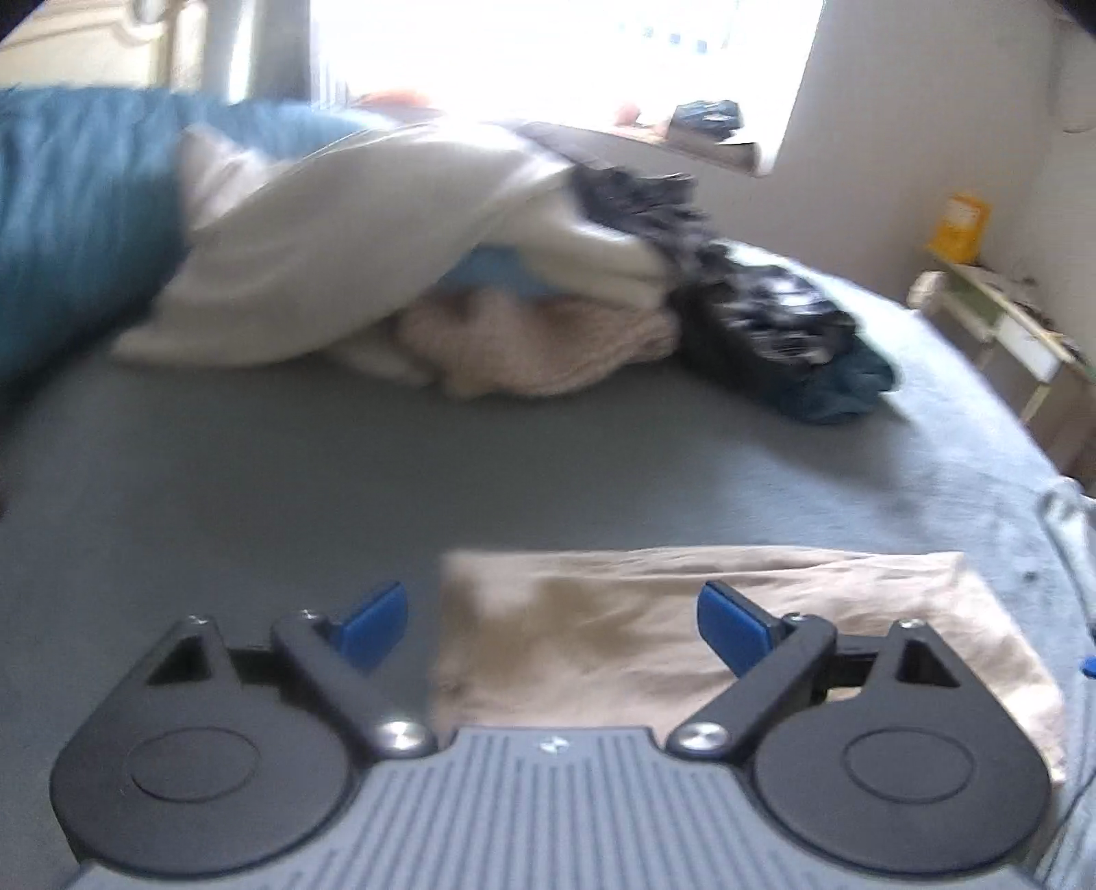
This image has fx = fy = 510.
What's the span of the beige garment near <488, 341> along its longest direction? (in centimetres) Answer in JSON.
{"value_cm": 21.5}
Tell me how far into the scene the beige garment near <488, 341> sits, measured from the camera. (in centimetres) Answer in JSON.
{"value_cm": 34.3}
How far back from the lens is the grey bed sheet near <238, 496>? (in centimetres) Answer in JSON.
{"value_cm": 25.5}
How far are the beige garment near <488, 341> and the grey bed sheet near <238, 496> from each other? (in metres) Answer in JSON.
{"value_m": 0.193}
